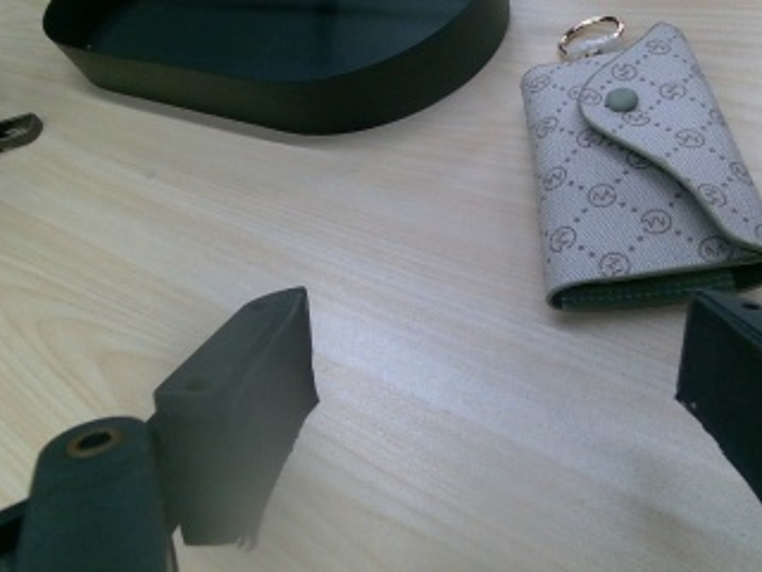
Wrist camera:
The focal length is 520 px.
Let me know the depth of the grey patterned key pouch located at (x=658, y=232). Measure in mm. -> 148mm
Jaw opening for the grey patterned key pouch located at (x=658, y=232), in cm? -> 6.0cm
